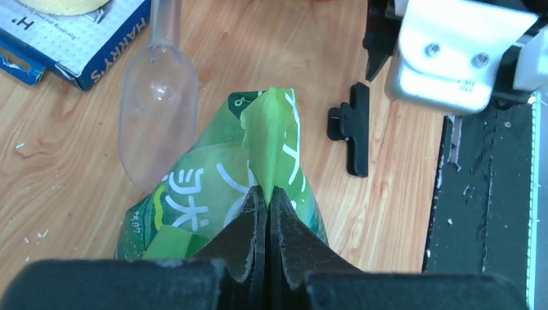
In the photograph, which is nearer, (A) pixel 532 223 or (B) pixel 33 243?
(B) pixel 33 243

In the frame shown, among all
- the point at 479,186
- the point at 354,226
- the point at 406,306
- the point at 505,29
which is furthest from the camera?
the point at 479,186

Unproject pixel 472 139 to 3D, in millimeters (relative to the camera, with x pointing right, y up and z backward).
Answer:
(226, 18, -403)

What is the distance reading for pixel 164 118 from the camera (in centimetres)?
31.7

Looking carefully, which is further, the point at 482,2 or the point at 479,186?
the point at 479,186

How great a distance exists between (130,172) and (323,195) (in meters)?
0.175

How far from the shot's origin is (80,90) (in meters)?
0.304

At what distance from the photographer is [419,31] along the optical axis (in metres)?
0.149

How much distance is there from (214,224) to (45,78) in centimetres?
23.9

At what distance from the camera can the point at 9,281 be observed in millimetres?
254

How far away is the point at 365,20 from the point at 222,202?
33.5 cm

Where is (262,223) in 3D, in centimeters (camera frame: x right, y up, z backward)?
(-0.3, -2.0, -10.4)

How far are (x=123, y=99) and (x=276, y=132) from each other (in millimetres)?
219

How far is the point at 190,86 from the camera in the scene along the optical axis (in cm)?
32.7

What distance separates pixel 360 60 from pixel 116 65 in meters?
0.253

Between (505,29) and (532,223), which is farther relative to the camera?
(532,223)

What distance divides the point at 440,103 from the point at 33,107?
0.307 m

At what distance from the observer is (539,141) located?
16.84 inches

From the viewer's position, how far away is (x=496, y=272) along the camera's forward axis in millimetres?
360

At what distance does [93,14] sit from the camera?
0.292 m

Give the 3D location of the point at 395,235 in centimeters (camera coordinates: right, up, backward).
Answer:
(11.9, -8.0, -34.7)

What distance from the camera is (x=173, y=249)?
156 millimetres

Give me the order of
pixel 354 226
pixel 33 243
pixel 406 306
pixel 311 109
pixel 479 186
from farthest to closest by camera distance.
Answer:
1. pixel 479 186
2. pixel 311 109
3. pixel 354 226
4. pixel 33 243
5. pixel 406 306
